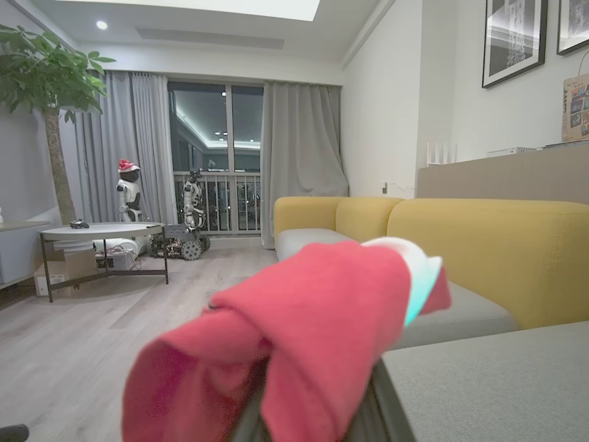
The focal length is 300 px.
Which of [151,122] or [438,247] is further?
[151,122]

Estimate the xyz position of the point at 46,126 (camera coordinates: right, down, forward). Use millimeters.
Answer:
(-2004, -766, 2619)

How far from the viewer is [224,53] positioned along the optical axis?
144.68 inches

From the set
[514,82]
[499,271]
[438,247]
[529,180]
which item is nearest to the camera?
[499,271]

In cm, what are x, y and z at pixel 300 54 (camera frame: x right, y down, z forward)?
(7.6, -201.7, 371.9)

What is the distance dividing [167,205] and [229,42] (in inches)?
79.60

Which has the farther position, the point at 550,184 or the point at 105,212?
the point at 105,212

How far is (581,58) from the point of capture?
125.4 centimetres

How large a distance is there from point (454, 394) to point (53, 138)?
323.2cm

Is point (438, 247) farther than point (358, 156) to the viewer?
No

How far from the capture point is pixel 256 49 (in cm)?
365.6

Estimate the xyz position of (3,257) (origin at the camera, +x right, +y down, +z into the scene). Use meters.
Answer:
(-1.708, 0.215, 1.908)

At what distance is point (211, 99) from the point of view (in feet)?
13.172

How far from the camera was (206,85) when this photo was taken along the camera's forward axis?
399.2 centimetres

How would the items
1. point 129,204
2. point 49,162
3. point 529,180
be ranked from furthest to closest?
point 129,204 → point 49,162 → point 529,180

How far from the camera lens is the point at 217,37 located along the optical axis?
3421mm

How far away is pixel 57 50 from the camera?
2436mm

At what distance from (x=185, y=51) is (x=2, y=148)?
208.0 cm

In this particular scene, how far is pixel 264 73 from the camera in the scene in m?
3.750

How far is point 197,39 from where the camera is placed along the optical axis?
3.497 meters

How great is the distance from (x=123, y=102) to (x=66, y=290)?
7.322 ft

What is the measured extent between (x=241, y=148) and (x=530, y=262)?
368.7cm

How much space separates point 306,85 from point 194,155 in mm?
1667
